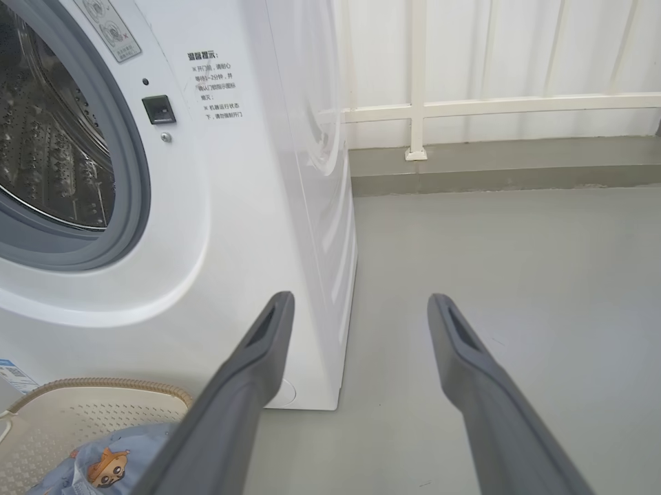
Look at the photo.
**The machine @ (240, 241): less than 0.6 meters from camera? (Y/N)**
Y

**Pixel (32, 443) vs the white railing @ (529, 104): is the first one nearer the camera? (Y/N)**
Y

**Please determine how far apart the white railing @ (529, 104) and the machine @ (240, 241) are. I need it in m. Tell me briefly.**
Straight-line distance, the white railing @ (529, 104) to the machine @ (240, 241): 1.044 meters.

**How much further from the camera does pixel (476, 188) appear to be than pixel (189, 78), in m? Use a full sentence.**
The depth of pixel (476, 188) exceeds that of pixel (189, 78) by 0.816 meters.

